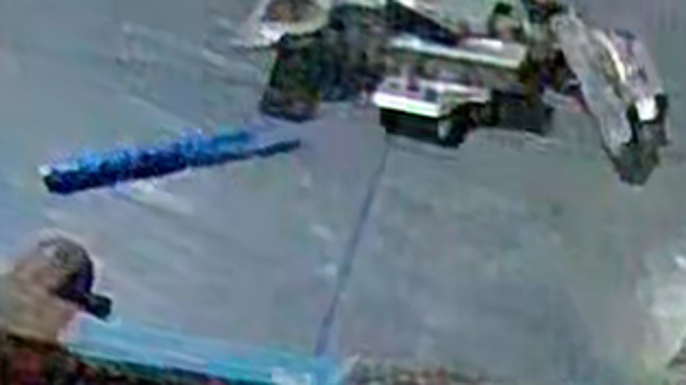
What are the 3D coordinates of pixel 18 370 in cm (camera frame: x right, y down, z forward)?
(-10.6, 5.9, 56.4)

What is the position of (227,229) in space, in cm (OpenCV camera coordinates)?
(-4.4, 1.4, 65.0)

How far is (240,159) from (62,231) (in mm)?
74

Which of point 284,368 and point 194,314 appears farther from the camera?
point 194,314

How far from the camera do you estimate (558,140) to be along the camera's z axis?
654mm

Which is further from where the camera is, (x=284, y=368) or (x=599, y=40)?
(x=599, y=40)

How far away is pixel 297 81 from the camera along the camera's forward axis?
0.668m

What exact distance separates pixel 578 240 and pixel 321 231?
9.9 cm

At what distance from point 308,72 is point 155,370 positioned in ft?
0.527

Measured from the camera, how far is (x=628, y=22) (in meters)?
0.696

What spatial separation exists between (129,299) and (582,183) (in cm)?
17.7

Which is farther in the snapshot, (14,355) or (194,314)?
(194,314)

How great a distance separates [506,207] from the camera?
0.636 meters

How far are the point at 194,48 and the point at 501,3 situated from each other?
0.124m

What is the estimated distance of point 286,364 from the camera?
0.547 m

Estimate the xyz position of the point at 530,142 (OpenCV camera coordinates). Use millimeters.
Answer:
(73, -20, 654)

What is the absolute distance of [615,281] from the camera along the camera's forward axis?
0.617 meters

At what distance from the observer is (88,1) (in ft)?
2.345

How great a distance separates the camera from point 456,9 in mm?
660

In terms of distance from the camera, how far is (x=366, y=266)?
0.631m

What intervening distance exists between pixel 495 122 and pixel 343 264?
8.4 cm
